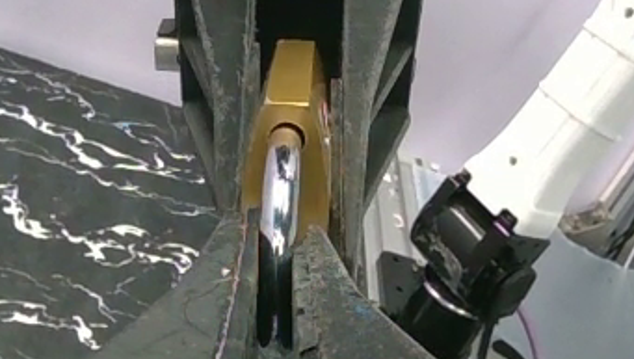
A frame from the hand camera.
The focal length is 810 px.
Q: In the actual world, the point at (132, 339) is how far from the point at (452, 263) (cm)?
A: 49.4cm.
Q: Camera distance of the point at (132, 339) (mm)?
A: 91mm.
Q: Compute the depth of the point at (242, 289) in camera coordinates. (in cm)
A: 10.8cm.
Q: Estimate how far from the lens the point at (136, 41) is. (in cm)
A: 80.8cm.
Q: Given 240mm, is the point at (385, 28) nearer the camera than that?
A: Yes.
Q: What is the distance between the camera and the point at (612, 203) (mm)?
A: 901mm.
